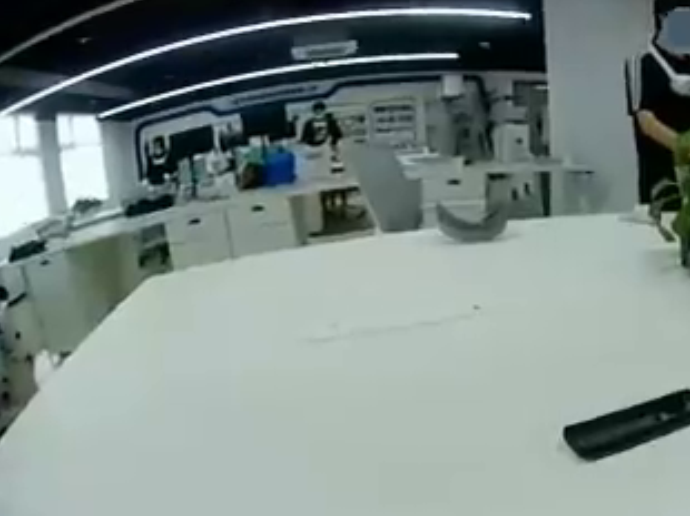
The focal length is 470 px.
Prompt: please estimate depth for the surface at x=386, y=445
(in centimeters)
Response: 36.8

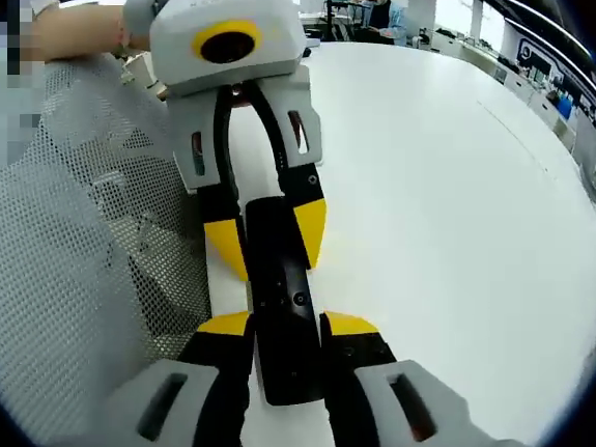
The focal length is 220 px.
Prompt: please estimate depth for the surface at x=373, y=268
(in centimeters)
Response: 16.5

